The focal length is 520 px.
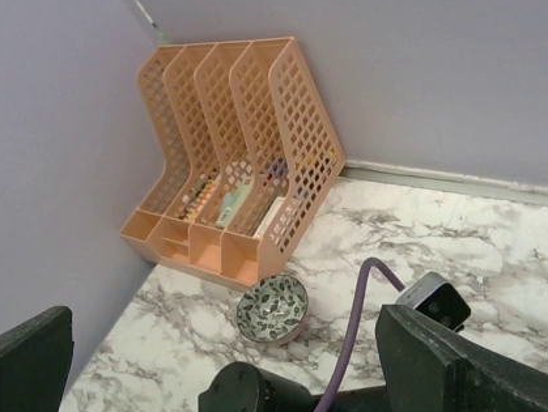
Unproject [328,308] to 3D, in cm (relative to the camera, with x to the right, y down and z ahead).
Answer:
(8.5, 16.0, 80.0)

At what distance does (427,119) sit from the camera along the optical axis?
813 millimetres

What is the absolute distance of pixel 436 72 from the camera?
73.6 centimetres

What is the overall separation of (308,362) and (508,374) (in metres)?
0.691

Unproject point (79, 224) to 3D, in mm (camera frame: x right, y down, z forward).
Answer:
(-358, 34, 927)

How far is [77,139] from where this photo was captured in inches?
35.62

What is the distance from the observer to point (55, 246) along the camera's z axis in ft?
2.938

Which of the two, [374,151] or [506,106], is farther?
[374,151]

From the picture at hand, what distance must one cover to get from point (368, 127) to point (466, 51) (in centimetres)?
23.8

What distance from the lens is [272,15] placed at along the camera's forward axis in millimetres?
814

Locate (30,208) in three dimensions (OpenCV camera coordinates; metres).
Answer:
(-0.412, 0.004, 0.853)

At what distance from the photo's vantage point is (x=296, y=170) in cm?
87.4

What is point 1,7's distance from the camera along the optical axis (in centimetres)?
78.1

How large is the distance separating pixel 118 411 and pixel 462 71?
0.743 meters

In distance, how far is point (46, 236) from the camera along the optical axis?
88.0 cm

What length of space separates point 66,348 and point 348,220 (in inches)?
30.99

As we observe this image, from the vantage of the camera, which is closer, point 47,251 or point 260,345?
point 260,345

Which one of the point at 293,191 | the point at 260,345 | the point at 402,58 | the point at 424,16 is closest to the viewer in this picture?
the point at 424,16

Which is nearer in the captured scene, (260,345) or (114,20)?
(260,345)

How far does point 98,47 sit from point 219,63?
0.705 feet

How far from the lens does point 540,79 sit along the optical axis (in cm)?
66.2

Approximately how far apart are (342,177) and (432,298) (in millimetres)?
604

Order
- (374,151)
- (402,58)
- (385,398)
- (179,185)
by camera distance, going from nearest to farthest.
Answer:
(385,398), (402,58), (374,151), (179,185)
